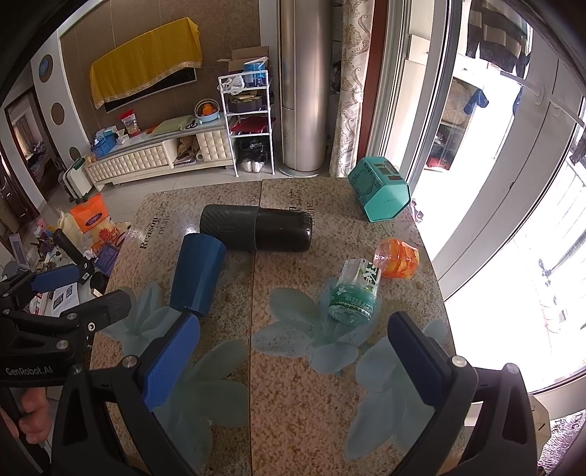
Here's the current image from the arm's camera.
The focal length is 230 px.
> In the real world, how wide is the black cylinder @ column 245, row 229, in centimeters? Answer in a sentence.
That'd be about 7.1 centimeters.
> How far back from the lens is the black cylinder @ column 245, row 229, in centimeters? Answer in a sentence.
I'd estimate 33.5 centimeters.
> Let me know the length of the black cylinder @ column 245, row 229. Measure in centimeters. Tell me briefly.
17.7 centimeters, roughly.
